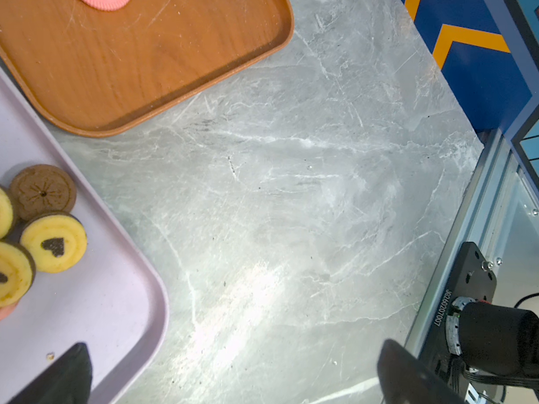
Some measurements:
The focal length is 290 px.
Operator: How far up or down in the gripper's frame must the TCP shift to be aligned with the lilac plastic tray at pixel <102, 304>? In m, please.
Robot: 0.045 m down
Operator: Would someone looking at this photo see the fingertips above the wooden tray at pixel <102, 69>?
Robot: No
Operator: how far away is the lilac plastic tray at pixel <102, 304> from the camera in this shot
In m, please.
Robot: Around 0.172 m
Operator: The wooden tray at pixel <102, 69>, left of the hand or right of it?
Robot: Left
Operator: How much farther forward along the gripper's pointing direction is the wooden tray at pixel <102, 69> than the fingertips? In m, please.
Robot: Around 0.142 m
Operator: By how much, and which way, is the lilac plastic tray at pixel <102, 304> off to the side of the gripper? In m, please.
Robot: 0.079 m left
